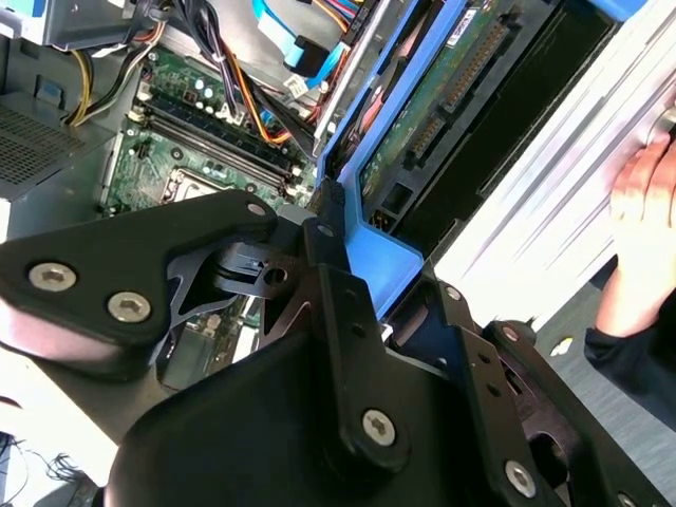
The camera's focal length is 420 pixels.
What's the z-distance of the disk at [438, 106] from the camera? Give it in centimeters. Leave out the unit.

12.0

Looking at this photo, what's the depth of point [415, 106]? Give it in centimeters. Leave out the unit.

13.1

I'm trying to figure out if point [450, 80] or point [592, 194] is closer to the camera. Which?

point [450, 80]

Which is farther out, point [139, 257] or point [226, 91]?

point [226, 91]

